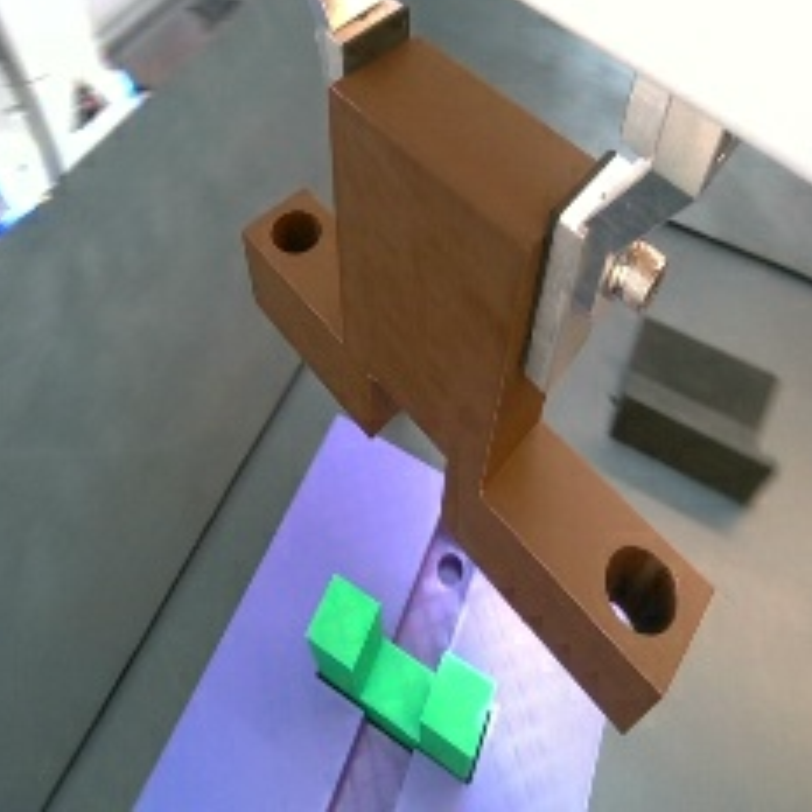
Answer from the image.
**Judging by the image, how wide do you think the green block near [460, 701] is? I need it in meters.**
0.029

